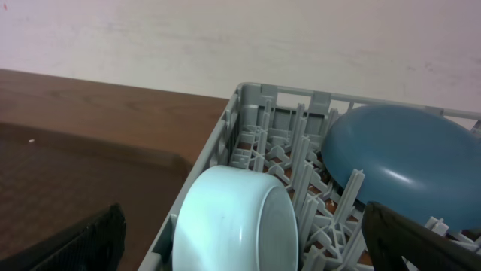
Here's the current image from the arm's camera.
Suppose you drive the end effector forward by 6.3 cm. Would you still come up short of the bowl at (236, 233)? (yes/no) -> No
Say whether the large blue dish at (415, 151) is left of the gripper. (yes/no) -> No
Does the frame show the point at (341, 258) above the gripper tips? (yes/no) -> No
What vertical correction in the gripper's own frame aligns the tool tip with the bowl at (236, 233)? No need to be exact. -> Down 0.04 m
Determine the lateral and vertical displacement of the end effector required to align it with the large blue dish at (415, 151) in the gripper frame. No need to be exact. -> Right 0.20 m / down 0.06 m
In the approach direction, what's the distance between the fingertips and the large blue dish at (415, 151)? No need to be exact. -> 0.17 m
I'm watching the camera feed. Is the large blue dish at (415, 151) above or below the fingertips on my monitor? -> Above
